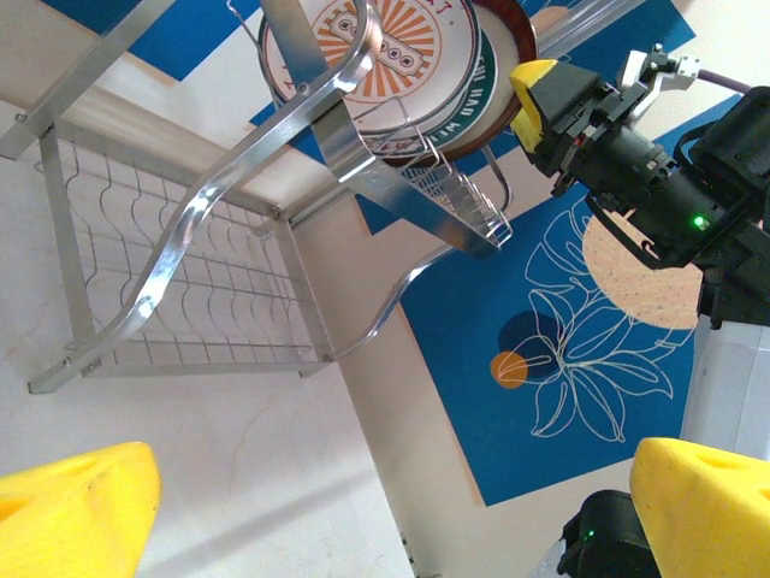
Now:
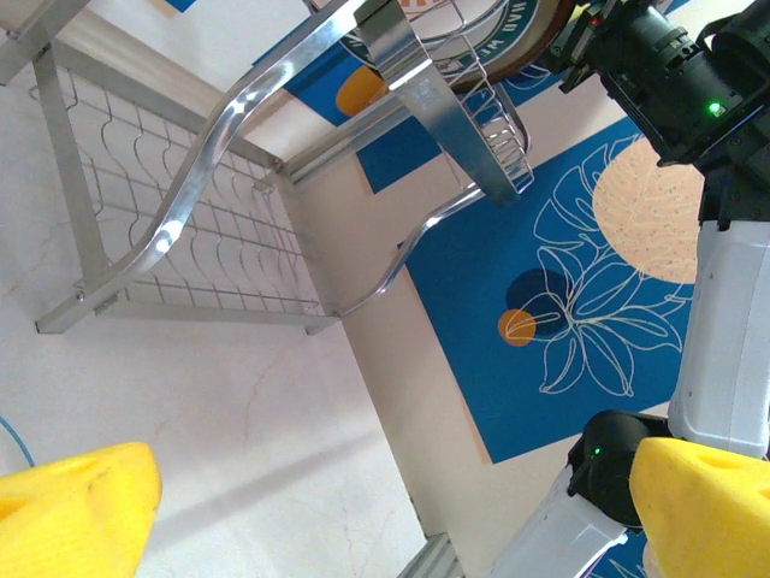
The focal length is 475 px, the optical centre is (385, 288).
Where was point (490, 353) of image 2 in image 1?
[482, 394]
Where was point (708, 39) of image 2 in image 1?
moved
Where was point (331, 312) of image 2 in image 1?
[323, 356]
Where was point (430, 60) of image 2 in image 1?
[374, 157]
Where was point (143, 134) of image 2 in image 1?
[141, 195]
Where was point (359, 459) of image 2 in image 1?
[348, 502]
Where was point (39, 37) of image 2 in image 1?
[43, 120]
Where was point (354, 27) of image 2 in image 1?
[307, 124]
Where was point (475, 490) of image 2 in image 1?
[469, 532]
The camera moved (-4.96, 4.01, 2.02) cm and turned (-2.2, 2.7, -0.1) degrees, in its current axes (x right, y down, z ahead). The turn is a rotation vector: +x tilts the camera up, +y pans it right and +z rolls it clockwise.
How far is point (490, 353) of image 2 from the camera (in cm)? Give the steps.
In image 1: (482, 394)
Lens distortion: small
Without the rotation = (482, 394) rotated by (2.2, -2.7, 0.1) degrees = (458, 374)
Parallax in x = 458 − 490 = -32 px
Pixels from centre = 458 − 385 = 73 px
Depth = (focal length × move right − pixels from centre × move ahead) / parallax = (475 × (-4.96) − 73 × 2.02) / (-32) = (-2356 − 147.46) / (-32) = -2503.46 / (-32) = 78.2 cm
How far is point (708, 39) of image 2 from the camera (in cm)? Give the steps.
In image 1: it moved, so can't triangulate
Depth ≈ 33.5 cm
